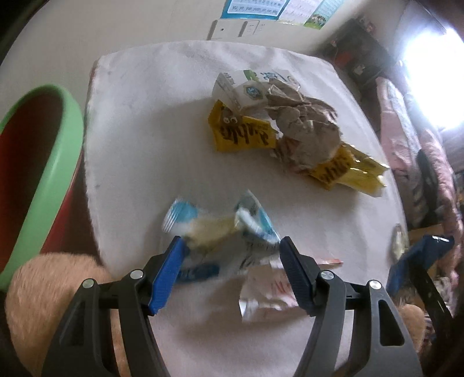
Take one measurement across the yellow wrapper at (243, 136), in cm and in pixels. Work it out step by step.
Actual size ≈ 6.3 cm
Edge pixels: (208, 121), (271, 148)
Size in the image = √((271 - 208)² + (148 - 121)²) = 69 px
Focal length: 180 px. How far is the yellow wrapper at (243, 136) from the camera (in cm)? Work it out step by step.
Distance from the camera = focal length · actual size / size in the image = 180 · 6.3 / 69 = 16.4 cm
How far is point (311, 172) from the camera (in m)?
0.18
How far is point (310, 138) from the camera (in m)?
0.14
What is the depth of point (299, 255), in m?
0.09
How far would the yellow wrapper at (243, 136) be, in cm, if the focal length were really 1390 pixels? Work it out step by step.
Distance from the camera = focal length · actual size / size in the image = 1390 · 6.3 / 69 = 126.9 cm
